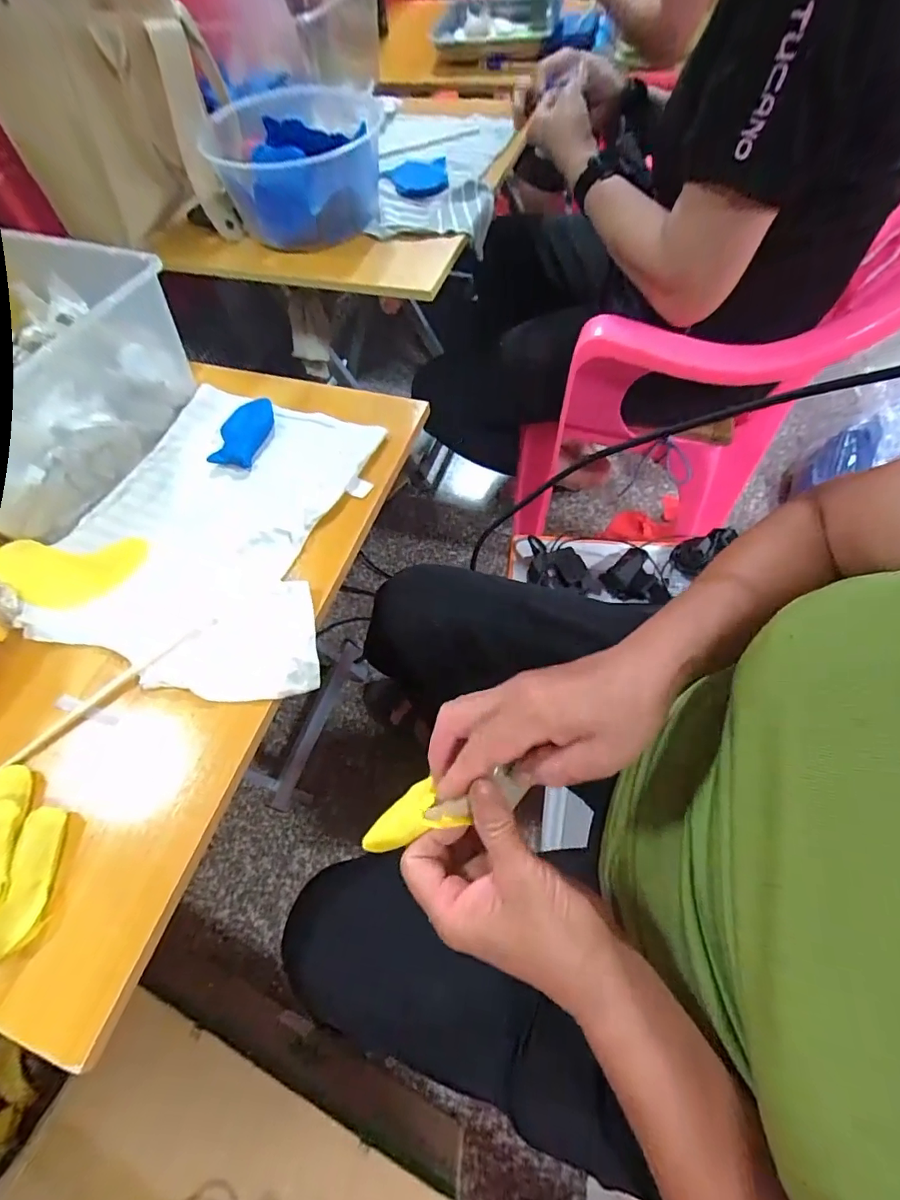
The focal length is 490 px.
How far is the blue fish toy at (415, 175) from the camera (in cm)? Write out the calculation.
Endpoints: (382, 175), (447, 170)
Actual span ≈ 9.6 cm
Apparent span = √((447 - 382)² + (175 - 170)²) = 65 px
Distance = focal length · actual span / apparent span = 490 · 9.6 / 65 = 72.4 cm
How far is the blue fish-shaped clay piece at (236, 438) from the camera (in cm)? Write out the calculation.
Endpoints: (266, 398), (223, 467)
Actual span ≈ 8.8 cm
Apparent span = √((266 - 223)² + (467 - 398)²) = 81 px
Distance = focal length · actual span / apparent span = 490 · 8.8 / 81 = 53.2 cm
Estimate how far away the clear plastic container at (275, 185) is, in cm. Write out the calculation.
Endpoints: (199, 144), (378, 144)
Actual span ≈ 23.7 cm
Apparent span = 378 - 199 = 179 px
Distance = focal length · actual span / apparent span = 490 · 23.7 / 179 = 64.9 cm
